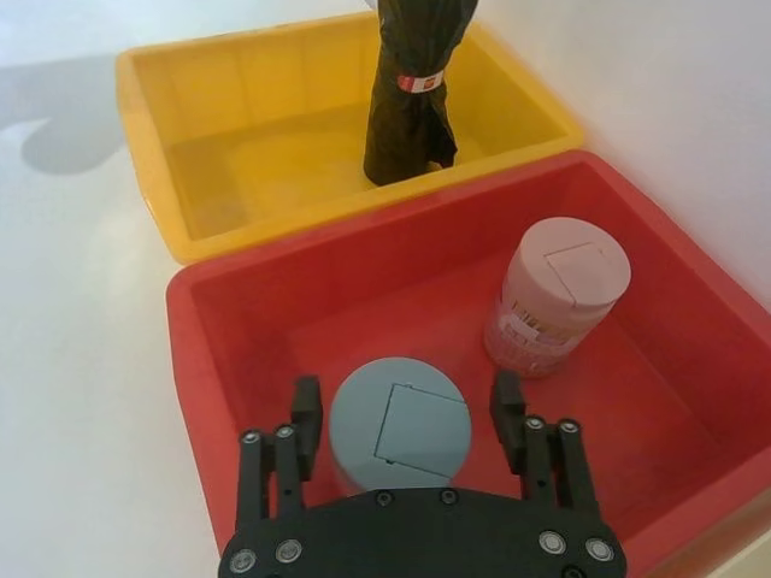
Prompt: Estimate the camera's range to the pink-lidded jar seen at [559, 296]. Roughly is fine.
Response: Around 19 centimetres.

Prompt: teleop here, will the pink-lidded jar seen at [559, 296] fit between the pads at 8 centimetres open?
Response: Yes.

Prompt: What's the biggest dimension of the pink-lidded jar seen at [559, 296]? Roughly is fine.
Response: Around 9 centimetres.

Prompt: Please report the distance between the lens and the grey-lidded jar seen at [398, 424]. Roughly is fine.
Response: Around 16 centimetres.

